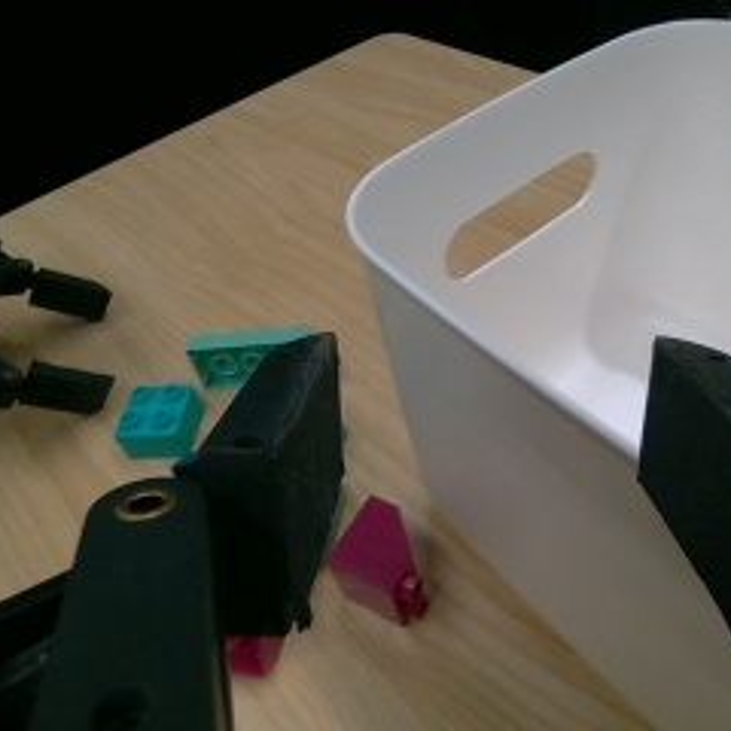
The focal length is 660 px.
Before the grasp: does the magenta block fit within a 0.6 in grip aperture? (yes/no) no
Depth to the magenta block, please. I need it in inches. approx. 10 in
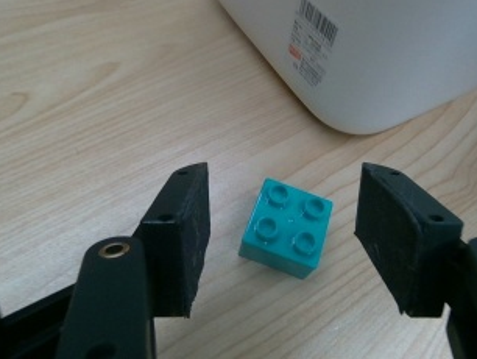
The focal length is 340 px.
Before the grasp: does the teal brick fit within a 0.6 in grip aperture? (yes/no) no
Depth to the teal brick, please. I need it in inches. approx. 5 in
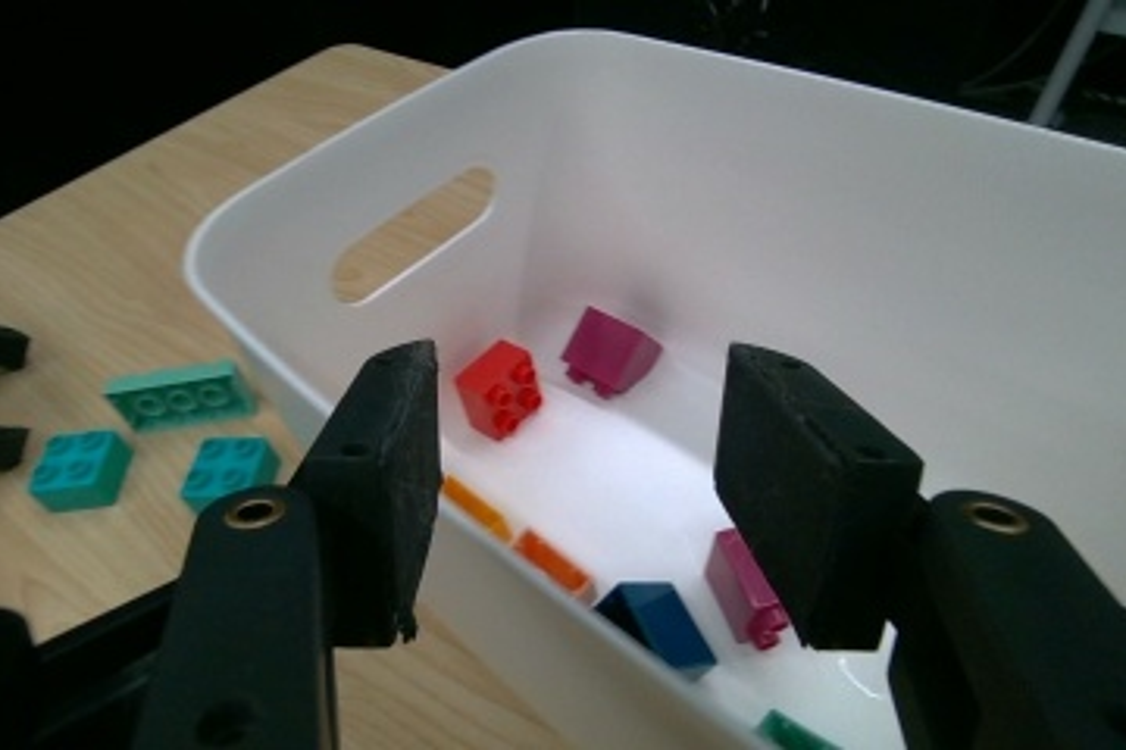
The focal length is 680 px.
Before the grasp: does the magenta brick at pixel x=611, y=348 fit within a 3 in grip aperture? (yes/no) yes
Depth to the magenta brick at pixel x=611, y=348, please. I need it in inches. approx. 12 in
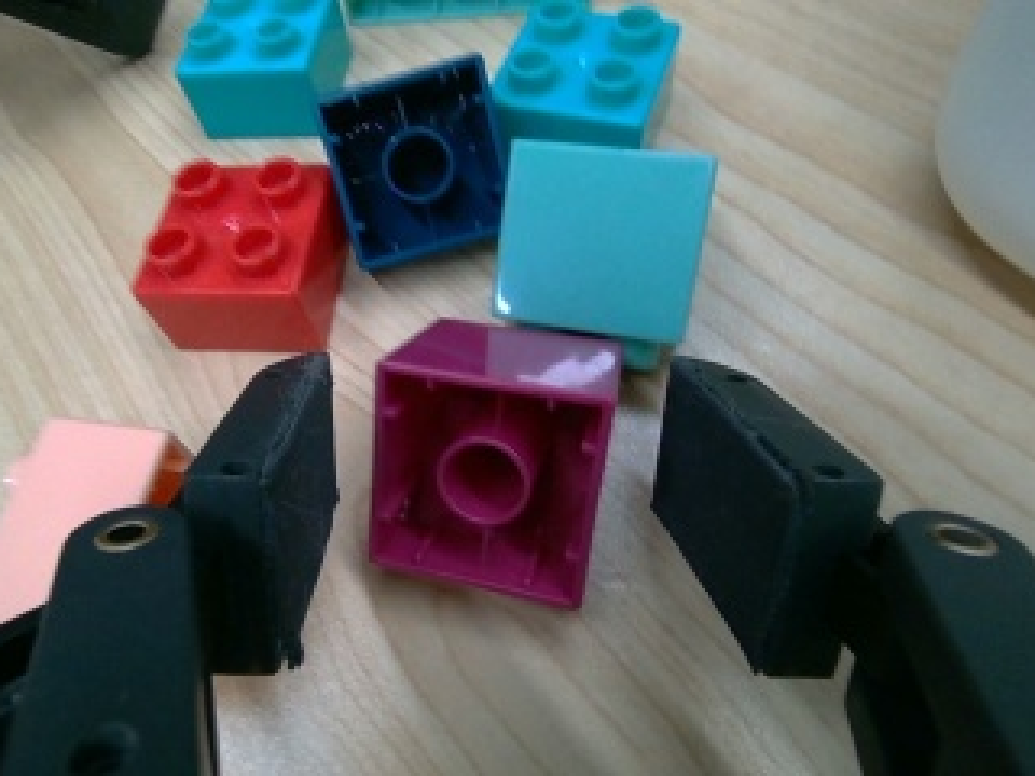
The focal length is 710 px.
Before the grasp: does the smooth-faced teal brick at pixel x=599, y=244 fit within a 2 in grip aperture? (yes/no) yes
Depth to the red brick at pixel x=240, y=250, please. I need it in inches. approx. 5 in
